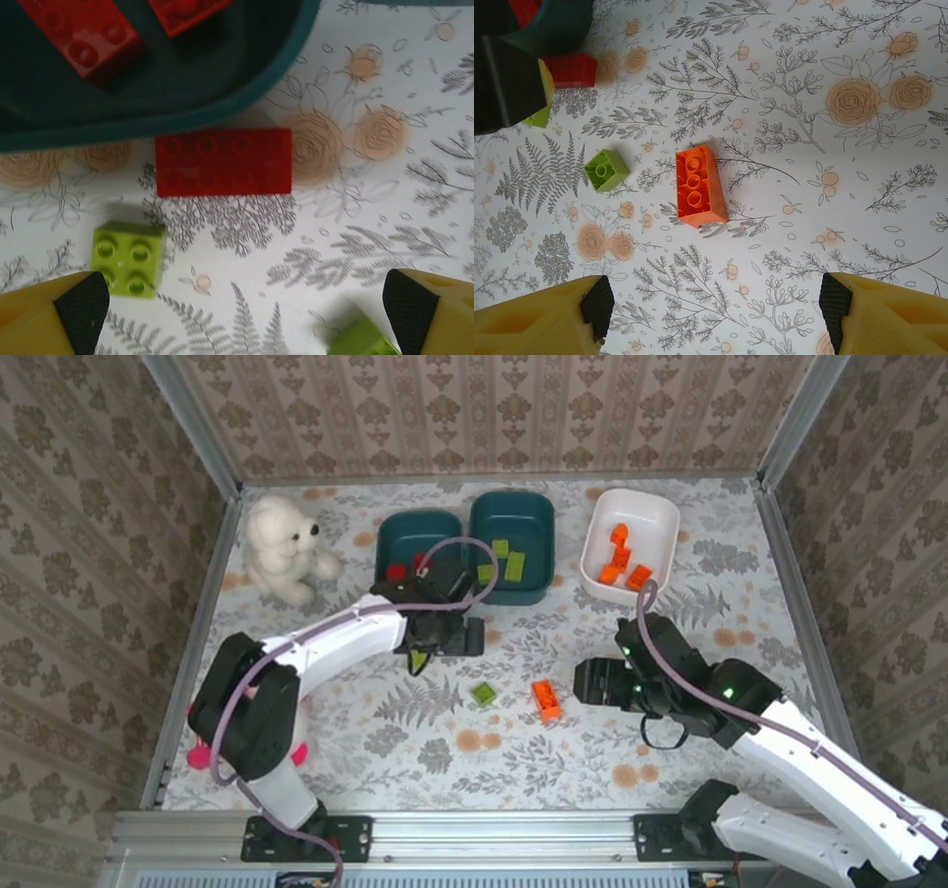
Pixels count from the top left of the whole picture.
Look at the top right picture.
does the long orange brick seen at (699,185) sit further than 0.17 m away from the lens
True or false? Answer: True
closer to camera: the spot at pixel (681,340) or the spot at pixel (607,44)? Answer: The spot at pixel (681,340)
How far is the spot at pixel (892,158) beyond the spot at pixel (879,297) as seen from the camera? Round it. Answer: 0.15 m
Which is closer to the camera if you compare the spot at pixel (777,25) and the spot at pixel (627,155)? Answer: The spot at pixel (777,25)
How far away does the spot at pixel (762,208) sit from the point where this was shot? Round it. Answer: 0.25 m
